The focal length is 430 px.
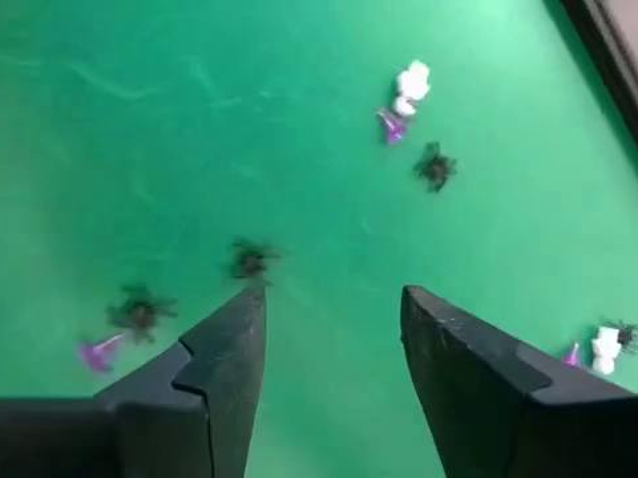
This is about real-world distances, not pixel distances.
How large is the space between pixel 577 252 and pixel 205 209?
29.4 cm

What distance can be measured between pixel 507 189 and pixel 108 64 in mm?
279

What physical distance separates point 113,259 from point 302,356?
0.125 metres

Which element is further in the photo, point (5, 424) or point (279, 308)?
point (279, 308)

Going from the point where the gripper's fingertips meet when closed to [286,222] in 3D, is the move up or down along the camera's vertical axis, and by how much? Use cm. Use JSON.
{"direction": "up", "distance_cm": 2.8}

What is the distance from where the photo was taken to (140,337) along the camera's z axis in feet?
0.776

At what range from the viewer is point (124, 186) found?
0.233m

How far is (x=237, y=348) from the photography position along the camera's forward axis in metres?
0.073

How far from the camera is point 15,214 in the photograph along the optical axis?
21.4 cm

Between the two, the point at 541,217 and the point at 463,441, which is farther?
the point at 541,217

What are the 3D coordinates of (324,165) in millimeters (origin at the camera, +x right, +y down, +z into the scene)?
(3, -47, 275)

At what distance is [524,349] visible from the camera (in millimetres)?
73

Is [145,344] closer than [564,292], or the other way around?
[145,344]

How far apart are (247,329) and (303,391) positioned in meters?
0.207

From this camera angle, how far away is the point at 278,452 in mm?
266

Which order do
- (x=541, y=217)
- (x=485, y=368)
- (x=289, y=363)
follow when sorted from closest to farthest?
(x=485, y=368) < (x=289, y=363) < (x=541, y=217)

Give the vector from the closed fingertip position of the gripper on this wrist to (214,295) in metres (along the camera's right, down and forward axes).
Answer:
(-0.068, 0.015, 0.142)

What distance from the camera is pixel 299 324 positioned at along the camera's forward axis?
0.270m

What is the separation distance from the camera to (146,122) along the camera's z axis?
237 mm

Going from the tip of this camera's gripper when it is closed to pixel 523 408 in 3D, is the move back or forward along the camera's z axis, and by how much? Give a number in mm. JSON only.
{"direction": "back", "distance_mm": 49}

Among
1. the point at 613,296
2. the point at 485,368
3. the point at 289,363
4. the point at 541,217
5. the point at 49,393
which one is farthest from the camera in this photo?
the point at 613,296

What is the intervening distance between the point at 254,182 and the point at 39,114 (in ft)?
0.389

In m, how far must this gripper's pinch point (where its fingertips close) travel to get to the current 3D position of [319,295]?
0.166

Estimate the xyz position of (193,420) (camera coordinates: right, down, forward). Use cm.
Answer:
(-1.6, 2.3, 5.4)

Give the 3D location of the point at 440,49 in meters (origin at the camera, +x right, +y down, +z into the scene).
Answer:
(0.085, -0.133, 0.305)

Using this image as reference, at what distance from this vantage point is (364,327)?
28.6 cm

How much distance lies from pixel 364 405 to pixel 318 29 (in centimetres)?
24.5
